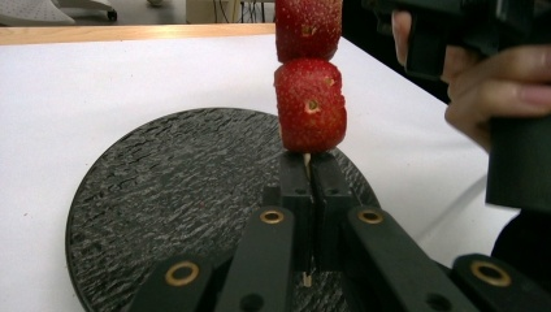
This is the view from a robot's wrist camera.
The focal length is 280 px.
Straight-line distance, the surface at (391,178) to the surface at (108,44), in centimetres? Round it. 36 cm
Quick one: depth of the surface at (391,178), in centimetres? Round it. 28 cm
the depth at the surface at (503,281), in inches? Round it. 2 in
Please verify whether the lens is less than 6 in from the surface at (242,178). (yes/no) no
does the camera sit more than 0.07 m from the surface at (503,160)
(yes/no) yes
